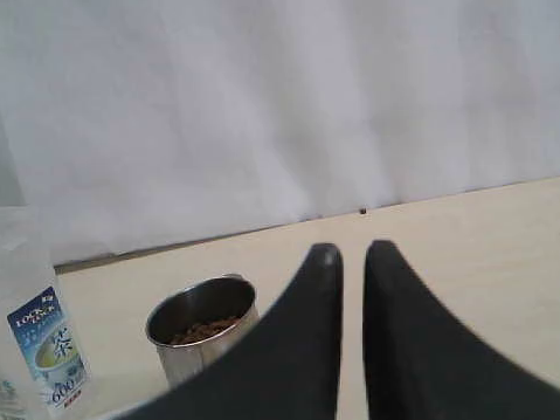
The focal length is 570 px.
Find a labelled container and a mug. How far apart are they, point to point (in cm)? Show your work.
Labelled container: at (14, 316), depth: about 41.3 cm
Mug: at (181, 356), depth: about 39.9 cm
Difference across the image: about 12.4 cm
Depth difference = 41.3 - 39.9 = 1.4 cm
Distance = sqrt(difference across the image^2 + depth difference^2) = sqrt(12.4^2 + 1.4^2) = 12.5 cm
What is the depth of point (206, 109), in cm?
67.1
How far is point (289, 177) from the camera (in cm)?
70.7
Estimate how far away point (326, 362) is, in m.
0.071
